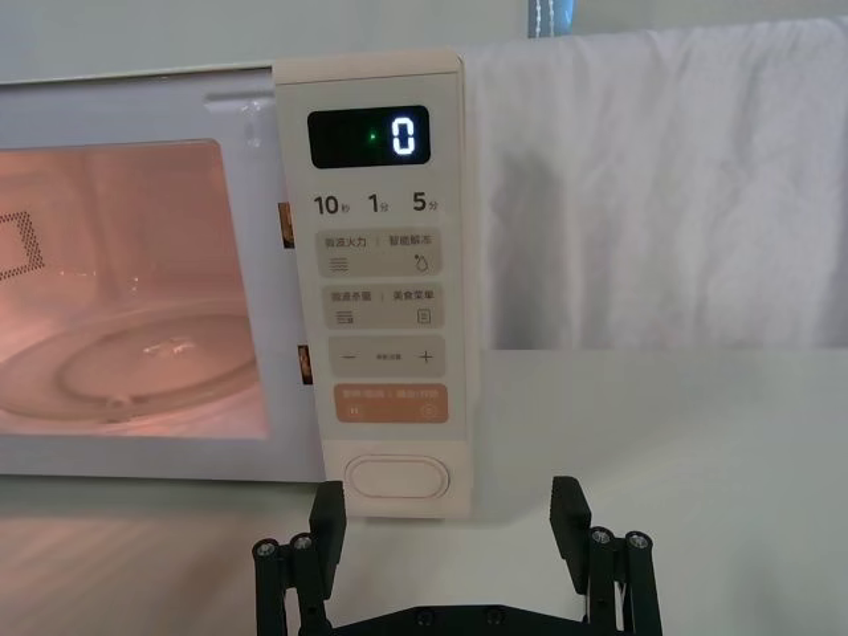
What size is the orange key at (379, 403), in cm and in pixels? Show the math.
Actual size ≈ 5.8 cm
Edge pixels: (335, 403), (447, 403)
Size in pixels = 447 - 335 = 112 px
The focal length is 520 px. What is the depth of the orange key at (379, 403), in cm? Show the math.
Distance = focal length * actual size / size in pixels = 520 * 5.8 / 112 = 26.9 cm
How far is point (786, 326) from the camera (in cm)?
58.1
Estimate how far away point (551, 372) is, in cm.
48.8
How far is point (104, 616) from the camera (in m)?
0.260
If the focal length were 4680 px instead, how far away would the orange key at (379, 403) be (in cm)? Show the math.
Distance = focal length * actual size / size in pixels = 4680 * 5.8 / 112 = 242.4 cm
